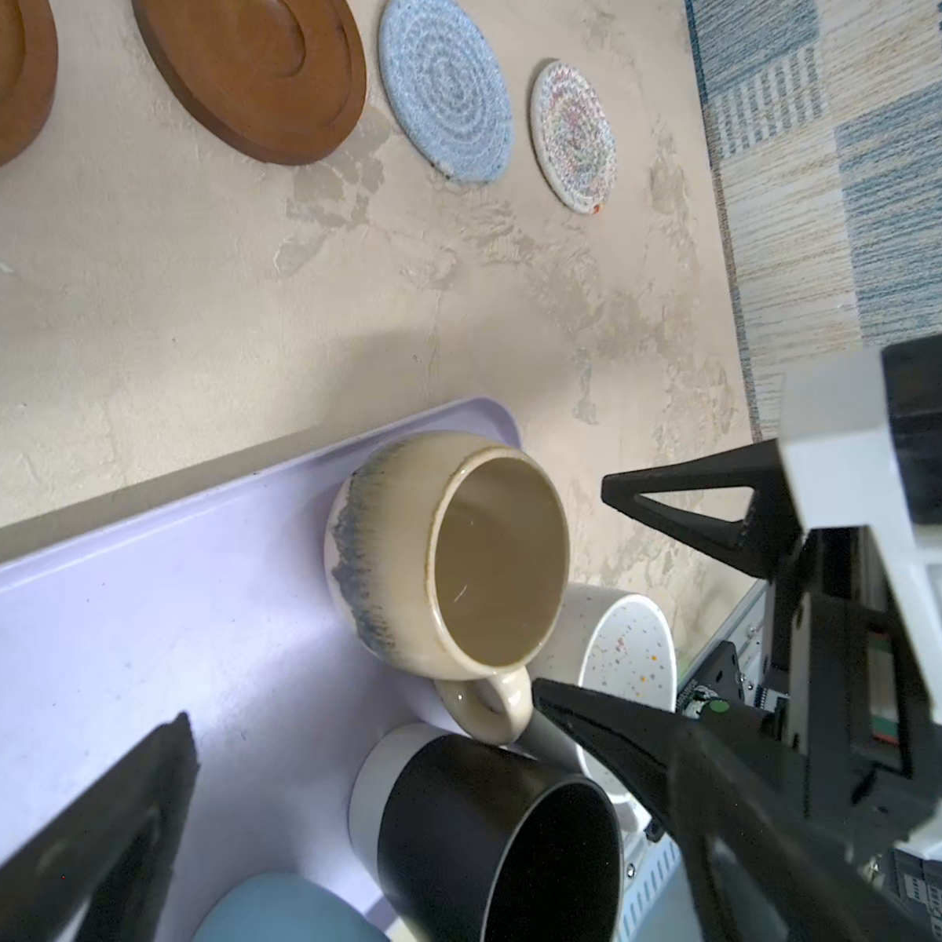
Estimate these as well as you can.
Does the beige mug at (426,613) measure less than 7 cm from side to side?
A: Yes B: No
B: No
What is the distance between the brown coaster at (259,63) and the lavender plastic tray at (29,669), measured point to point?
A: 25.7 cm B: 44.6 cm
A: 25.7 cm
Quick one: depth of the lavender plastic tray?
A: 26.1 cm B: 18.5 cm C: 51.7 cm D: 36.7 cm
B: 18.5 cm
